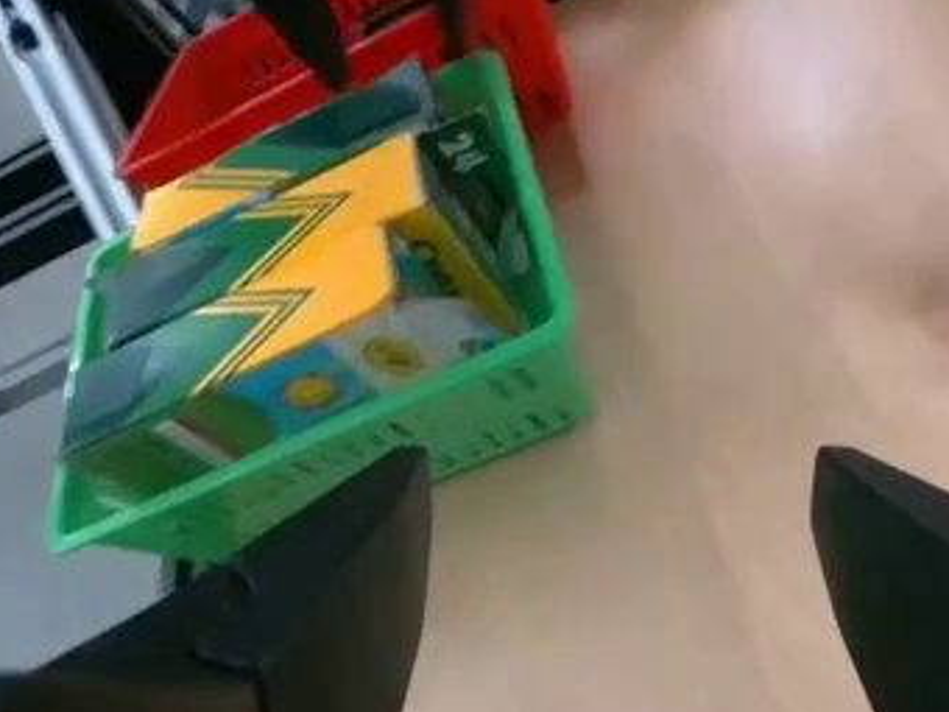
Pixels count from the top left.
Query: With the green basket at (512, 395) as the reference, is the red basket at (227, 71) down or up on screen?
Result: up
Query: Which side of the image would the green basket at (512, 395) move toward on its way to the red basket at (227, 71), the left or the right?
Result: left
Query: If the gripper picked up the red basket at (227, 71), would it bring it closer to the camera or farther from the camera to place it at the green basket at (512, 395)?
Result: closer
